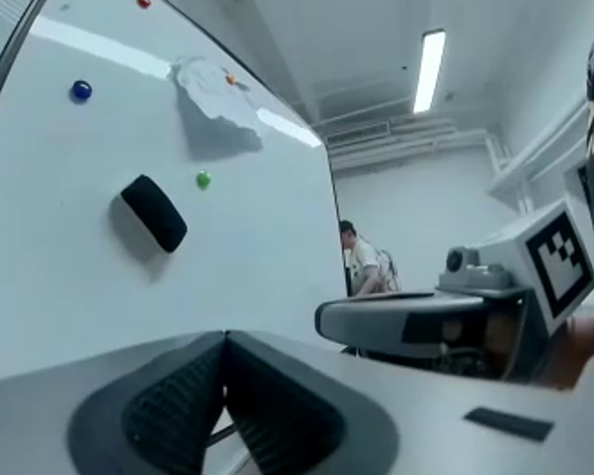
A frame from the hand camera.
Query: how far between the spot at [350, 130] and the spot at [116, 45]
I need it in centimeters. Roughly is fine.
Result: 458 cm
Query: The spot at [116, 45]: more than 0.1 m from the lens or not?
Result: yes
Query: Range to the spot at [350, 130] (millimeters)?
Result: 4480 mm
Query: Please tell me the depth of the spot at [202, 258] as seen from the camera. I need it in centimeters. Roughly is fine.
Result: 44 cm
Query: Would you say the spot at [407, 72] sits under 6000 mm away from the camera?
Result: yes
